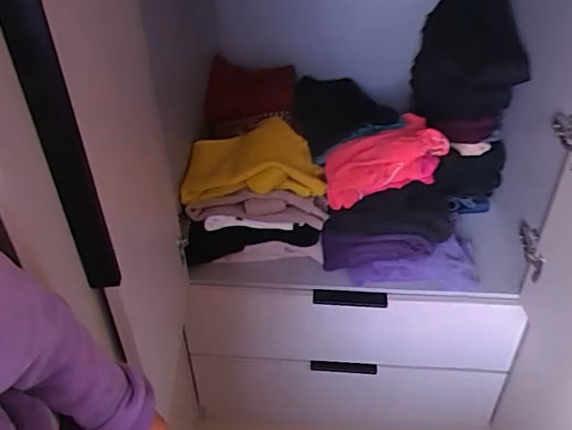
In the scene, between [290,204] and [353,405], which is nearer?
[290,204]

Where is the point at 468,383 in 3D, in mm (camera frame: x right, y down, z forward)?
(422, 389, 1239)

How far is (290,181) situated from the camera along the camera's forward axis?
3.533ft

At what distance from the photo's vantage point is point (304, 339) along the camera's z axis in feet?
3.929

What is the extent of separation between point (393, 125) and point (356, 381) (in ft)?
1.973

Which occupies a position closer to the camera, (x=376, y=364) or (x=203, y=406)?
(x=376, y=364)

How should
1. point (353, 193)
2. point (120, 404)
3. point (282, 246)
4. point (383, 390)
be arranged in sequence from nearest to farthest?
point (120, 404) < point (353, 193) < point (282, 246) < point (383, 390)

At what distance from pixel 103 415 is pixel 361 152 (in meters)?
0.722

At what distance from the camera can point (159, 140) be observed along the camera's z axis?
3.325 feet

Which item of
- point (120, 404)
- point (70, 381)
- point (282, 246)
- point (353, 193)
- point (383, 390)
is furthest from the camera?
point (383, 390)

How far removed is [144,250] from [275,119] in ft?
1.314

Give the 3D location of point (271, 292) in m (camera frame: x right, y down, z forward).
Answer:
(-0.031, 0.162, 1.118)

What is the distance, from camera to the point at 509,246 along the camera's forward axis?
1.491 m

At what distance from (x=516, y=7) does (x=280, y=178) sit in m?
0.713

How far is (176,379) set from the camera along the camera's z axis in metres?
1.308

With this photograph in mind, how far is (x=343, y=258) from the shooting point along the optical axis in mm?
1131

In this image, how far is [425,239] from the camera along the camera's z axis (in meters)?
1.049

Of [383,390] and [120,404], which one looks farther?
[383,390]

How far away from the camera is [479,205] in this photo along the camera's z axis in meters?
1.286

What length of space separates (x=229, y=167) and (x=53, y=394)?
2.352 feet

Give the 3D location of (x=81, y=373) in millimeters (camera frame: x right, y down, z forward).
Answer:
(-156, 121, 410)

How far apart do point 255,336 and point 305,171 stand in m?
0.395

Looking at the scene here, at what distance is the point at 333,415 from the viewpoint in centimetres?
136.7
